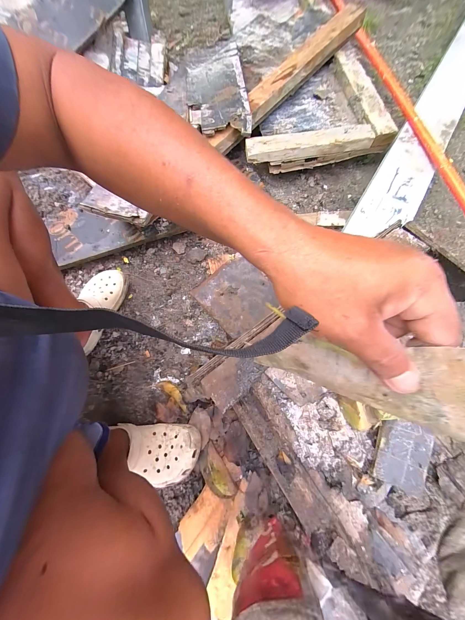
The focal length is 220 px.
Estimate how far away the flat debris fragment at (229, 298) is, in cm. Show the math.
Opposite edges: (215, 271), (260, 322)
True span ≈ 19.6 cm
Span in pixels = √((260 - 215)² + (322 - 271)²) = 68 px
Distance from the camera = focal length · true span / span in pixels = 220 · 19.6 / 68 = 63.4 cm
